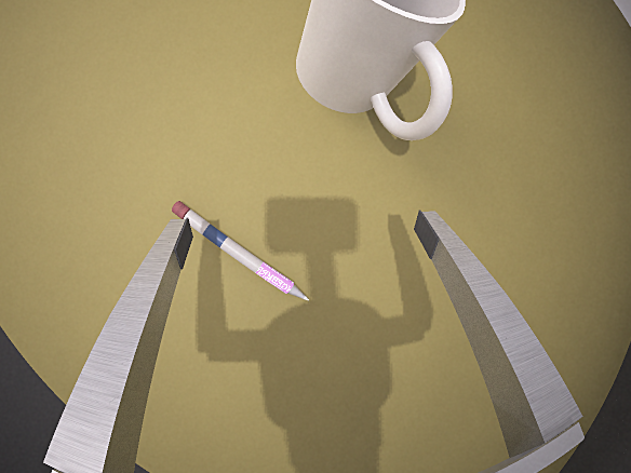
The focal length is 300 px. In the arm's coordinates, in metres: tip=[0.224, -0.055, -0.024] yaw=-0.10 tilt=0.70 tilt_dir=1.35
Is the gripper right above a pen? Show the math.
Pen: pixel (237, 251)
Spot straight below the gripper: (290, 228)
Offset right in the picture: about -0.032 m
Offset up in the picture: about -0.013 m
Picture right, in the arm's axes = (cos(yaw), sin(yaw)) = (cos(-0.10), sin(-0.10)) = (0.995, -0.100)
Picture up, in the arm's axes = (-sin(yaw), cos(yaw)) = (0.100, 0.995)
Move = offset right * picture right + offset up * picture up = -0.032 * (0.995, -0.100) + (-0.013) * (0.100, 0.995) = (-0.033, -0.010) m
New position = tip + move = (0.224, -0.055) + (-0.033, -0.010) = (0.191, -0.065) m
Distance to move = sqrt((-0.033)^2 + (-0.010)^2) = 0.034 m
Lined up (within 0.02 m)? 0.034 >= 0.02, so no
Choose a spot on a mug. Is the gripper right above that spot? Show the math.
Mug: pixel (375, 32)
Spot straight below the gripper: (290, 228)
Offset right in the picture: about 0.028 m
Offset up in the picture: about 0.077 m
Picture right, in the arm's axes = (cos(yaw), sin(yaw)) = (cos(-0.10), sin(-0.10)) = (0.995, -0.100)
Picture up, in the arm's axes = (-sin(yaw), cos(yaw)) = (0.100, 0.995)
Move = offset right * picture right + offset up * picture up = 0.028 * (0.995, -0.100) + 0.077 * (0.100, 0.995) = (0.036, 0.074) m
New position = tip + move = (0.224, -0.055) + (0.036, 0.074) = (0.260, 0.019) m
Distance to move = sqrt(0.036^2 + 0.074^2) = 0.082 m
Lined up (within 0.02 m)? 0.082 >= 0.02, so no
